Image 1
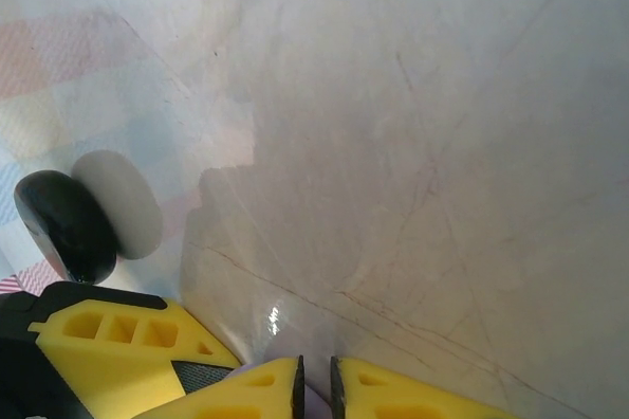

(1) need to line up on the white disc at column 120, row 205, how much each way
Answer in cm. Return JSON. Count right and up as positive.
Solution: {"right_cm": -6.7, "up_cm": 1.5}
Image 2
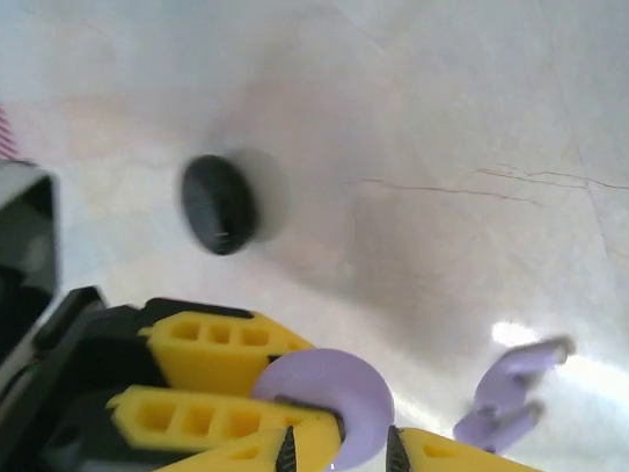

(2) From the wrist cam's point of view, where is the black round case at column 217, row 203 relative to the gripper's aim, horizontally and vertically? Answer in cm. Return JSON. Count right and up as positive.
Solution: {"right_cm": -5.5, "up_cm": 1.2}
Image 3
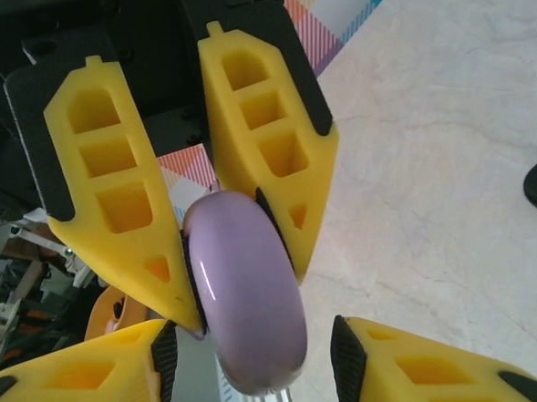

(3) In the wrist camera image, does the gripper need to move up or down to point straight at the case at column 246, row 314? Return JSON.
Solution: {"value": "up"}
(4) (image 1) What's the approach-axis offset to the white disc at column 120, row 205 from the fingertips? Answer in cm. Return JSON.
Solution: {"value_cm": 6.3}
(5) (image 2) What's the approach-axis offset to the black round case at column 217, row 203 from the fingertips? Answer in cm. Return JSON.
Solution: {"value_cm": 13.3}
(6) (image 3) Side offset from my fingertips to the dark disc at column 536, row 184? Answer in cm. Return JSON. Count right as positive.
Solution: {"right_cm": 24.0}
